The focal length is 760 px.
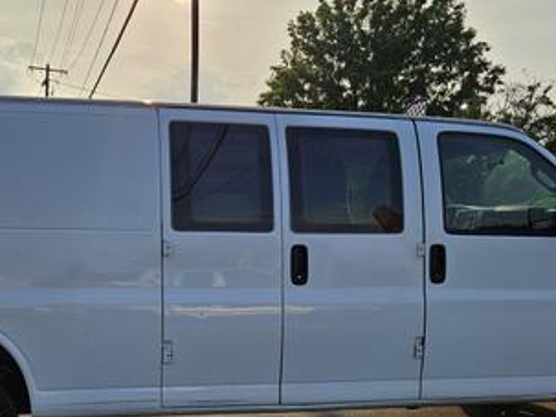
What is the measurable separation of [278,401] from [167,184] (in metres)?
1.42

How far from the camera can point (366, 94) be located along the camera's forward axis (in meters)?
30.6

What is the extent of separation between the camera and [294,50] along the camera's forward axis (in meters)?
31.9

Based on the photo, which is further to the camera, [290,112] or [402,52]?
[402,52]

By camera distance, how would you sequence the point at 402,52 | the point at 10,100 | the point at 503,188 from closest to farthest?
1. the point at 10,100
2. the point at 503,188
3. the point at 402,52

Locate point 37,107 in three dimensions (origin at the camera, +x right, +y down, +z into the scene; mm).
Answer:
(-1305, -543, 4157)

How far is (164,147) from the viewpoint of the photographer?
14.2 ft

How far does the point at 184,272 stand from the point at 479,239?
1863 millimetres

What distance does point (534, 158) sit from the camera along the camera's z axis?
5089 millimetres

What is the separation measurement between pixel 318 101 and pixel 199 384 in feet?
87.9

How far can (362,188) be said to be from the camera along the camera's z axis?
468 cm

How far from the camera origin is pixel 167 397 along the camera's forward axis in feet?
13.9

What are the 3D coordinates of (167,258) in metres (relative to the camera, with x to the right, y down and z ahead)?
(-0.61, 0.28, 4.22)

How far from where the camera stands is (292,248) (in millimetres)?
4426

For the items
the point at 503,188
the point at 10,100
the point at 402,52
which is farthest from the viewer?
the point at 402,52

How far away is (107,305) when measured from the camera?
4122 mm

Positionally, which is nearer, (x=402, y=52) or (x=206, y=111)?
(x=206, y=111)

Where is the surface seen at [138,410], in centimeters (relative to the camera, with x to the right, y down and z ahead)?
(-79, 114, 421)

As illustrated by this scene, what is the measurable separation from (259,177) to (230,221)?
0.32 m

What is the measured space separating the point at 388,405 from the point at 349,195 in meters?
1.32

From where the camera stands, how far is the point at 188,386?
4285 millimetres

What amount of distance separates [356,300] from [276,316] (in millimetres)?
507
